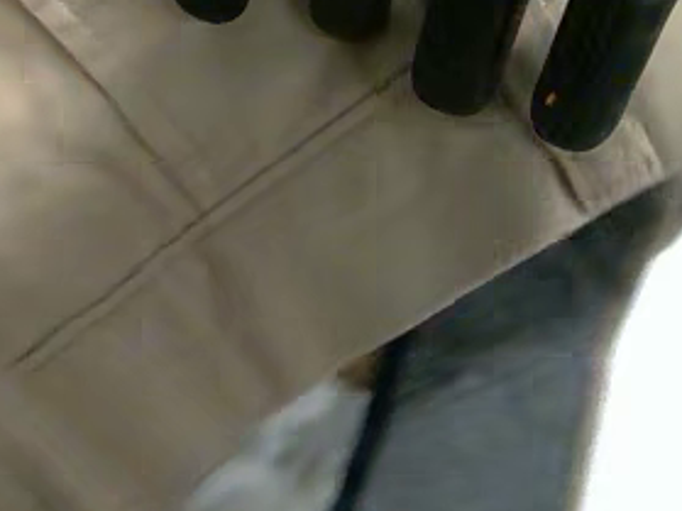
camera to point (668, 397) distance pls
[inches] 12.0
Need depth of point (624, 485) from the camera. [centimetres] 26.5
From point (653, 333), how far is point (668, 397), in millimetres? 27
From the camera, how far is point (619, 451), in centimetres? 27.4
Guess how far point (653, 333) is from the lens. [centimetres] 32.6
